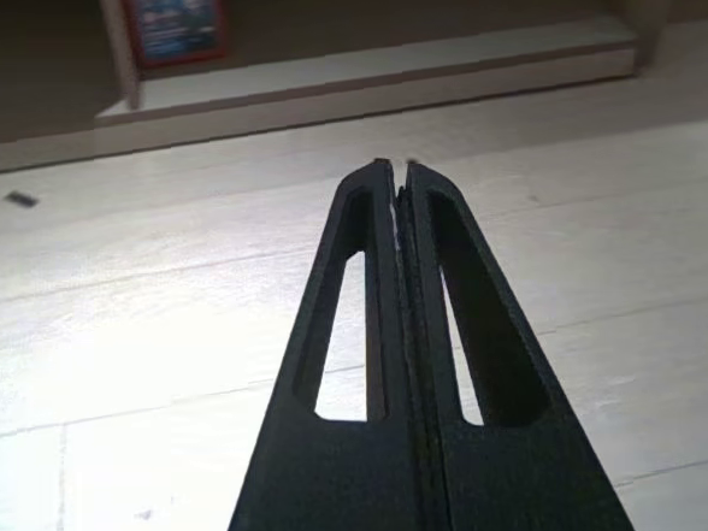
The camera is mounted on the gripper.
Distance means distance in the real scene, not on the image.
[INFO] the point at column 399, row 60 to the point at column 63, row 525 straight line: 78.6 cm
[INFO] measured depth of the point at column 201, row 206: 107.4 cm
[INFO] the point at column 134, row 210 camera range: 106.6 cm
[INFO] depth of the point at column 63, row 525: 77.5 cm
